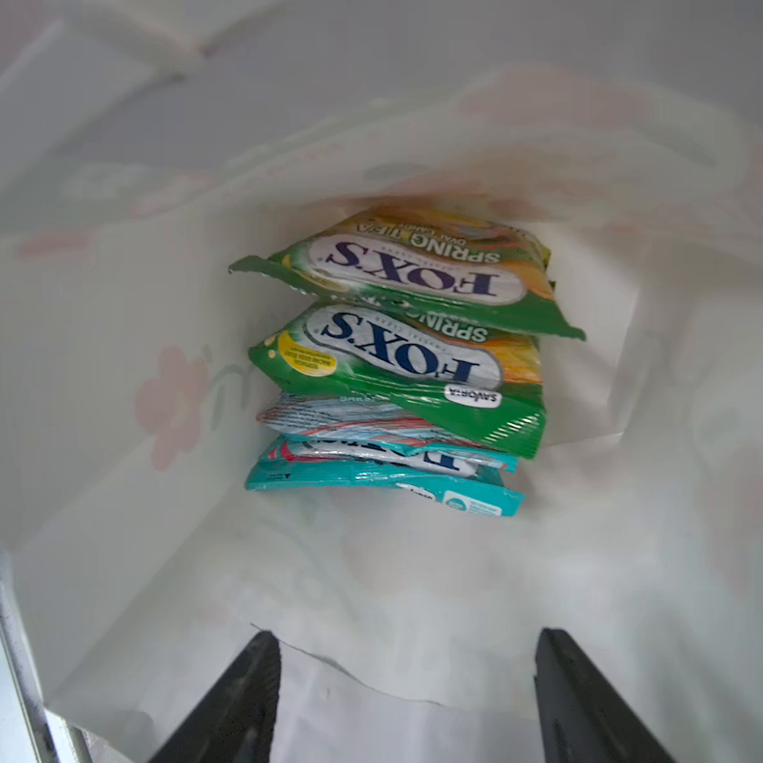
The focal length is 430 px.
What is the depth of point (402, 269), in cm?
19.3
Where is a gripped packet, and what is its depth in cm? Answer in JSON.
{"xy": [435, 263], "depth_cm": 19.7}
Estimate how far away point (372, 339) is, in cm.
19.4
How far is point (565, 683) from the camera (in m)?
0.07
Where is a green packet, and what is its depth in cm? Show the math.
Location: (456, 372)
Endpoints: (283, 329), (541, 400)
Span in pixels = sqrt((541 - 283)**2 + (400 - 329)**2) = 268 px
Physical span ~ 12.1 cm
Depth = focal length * physical span / span in pixels = 430 * 12.1 / 268 = 19.4 cm
